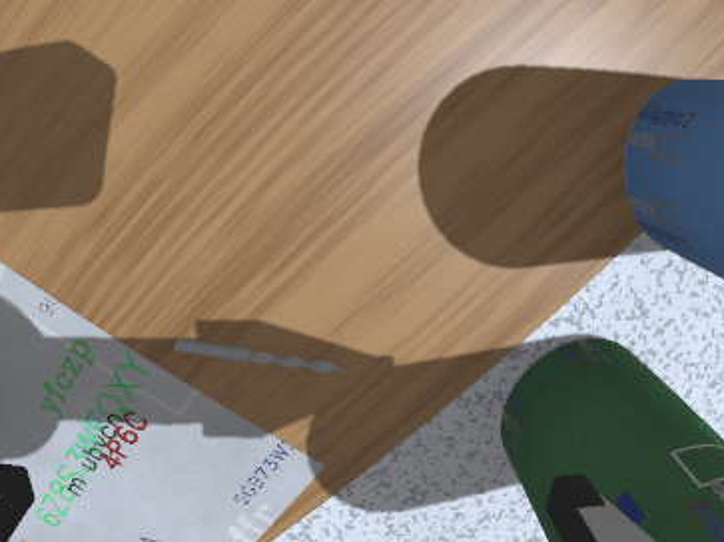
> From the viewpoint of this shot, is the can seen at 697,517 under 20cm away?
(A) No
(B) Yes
(B)
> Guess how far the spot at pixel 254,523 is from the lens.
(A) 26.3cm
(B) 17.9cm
(B)
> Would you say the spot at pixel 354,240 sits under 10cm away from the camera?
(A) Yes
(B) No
(B)
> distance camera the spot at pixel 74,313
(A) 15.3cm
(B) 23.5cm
(A)
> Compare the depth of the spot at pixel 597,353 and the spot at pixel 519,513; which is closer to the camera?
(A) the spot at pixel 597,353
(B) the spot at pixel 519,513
(A)
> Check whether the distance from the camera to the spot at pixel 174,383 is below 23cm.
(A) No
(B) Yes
(B)
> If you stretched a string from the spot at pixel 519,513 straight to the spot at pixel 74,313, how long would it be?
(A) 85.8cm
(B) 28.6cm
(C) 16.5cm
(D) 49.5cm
(C)
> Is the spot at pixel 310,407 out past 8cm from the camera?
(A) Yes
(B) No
(A)
